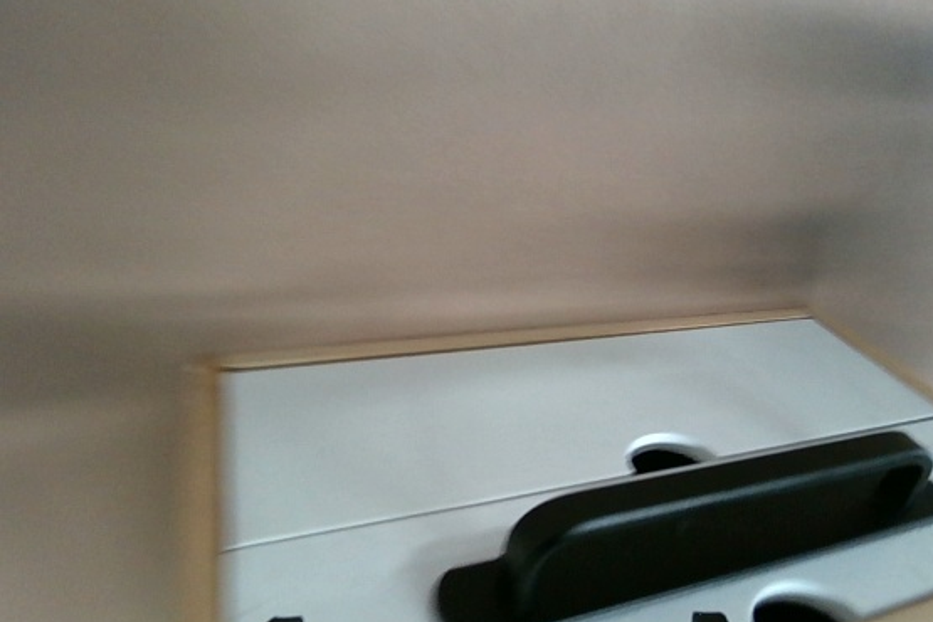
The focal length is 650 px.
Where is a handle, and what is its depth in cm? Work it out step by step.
Position in the image: (706, 527)
Endpoints: (668, 474), (697, 581)
Apparent size = √((697 - 668)² + (581 - 474)²) = 111 px
Real size ≈ 3.8 cm
Depth = focal length × real size / apparent size = 650 × 3.8 / 111 = 22.3 cm
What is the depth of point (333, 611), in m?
0.193
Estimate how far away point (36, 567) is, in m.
0.307
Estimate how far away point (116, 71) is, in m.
0.215
